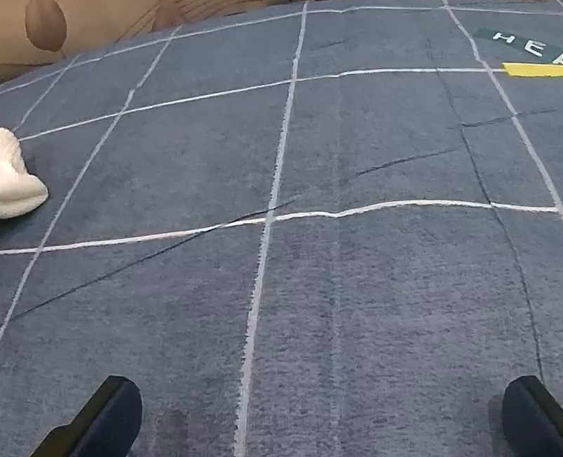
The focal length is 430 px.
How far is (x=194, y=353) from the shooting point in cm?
13.9

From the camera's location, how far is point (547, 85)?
0.701ft

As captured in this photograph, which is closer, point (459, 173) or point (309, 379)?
point (309, 379)

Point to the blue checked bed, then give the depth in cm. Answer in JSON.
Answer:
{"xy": [394, 283], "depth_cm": 14.1}

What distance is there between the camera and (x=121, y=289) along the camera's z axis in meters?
0.166

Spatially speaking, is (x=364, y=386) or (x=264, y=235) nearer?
(x=364, y=386)

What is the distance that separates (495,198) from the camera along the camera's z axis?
160 mm

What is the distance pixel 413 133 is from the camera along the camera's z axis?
0.652 ft

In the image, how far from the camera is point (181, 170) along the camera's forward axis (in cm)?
21.4

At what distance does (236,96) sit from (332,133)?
80mm

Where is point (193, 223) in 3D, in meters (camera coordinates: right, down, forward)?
(-0.038, -0.002, 0.183)

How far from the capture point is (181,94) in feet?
0.908

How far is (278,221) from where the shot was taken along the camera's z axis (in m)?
0.174

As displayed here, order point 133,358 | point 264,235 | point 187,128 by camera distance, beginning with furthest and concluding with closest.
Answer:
point 187,128, point 264,235, point 133,358

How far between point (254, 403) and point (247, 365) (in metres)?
0.013

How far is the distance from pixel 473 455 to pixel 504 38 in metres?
0.284

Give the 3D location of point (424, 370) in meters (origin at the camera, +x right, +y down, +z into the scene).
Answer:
(0.042, 0.042, 0.117)

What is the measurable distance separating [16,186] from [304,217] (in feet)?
0.542
